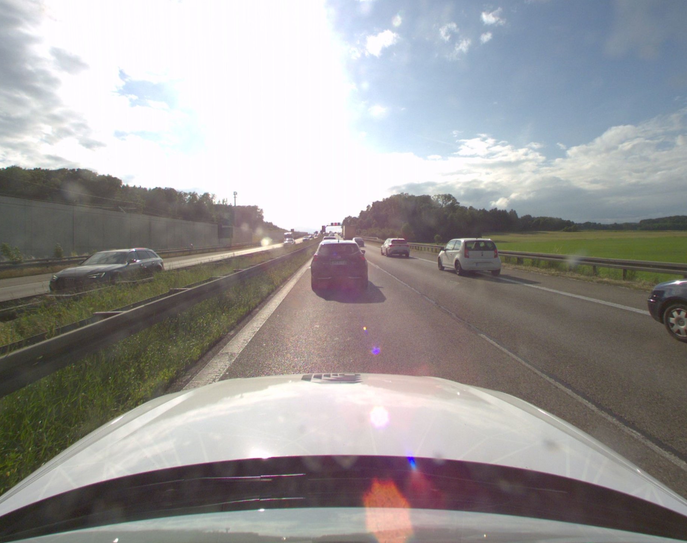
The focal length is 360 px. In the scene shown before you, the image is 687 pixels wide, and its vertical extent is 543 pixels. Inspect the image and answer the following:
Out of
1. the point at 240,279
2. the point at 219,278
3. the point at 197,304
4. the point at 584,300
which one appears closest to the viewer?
the point at 197,304

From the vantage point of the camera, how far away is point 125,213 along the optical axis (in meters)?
42.2

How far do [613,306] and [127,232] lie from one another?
4775 cm

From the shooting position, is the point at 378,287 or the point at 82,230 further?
the point at 82,230

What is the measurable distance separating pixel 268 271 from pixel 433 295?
18.1 ft

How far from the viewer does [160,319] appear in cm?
478

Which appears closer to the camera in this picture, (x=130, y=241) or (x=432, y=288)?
(x=432, y=288)

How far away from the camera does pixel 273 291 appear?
10.4m

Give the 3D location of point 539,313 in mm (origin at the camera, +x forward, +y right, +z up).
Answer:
(7312, 3770, -783)

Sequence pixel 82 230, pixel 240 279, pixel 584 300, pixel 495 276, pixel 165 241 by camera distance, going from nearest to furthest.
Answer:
pixel 240 279 < pixel 584 300 < pixel 495 276 < pixel 82 230 < pixel 165 241

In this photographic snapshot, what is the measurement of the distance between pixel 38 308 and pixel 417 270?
1363 centimetres

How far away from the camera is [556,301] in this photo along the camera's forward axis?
8.65 metres

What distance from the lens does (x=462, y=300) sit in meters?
8.81

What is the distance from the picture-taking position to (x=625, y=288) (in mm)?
10721

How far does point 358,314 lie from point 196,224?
63628 millimetres

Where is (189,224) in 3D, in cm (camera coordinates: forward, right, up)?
(6139, -2690, 807)

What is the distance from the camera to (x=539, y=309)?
25.1ft

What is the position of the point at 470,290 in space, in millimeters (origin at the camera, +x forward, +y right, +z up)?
(10428, 3539, -493)

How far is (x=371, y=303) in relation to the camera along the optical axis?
8542 mm

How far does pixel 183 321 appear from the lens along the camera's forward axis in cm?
552

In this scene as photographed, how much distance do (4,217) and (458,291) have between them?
1321 inches

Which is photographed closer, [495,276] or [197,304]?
[197,304]

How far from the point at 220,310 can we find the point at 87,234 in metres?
38.1
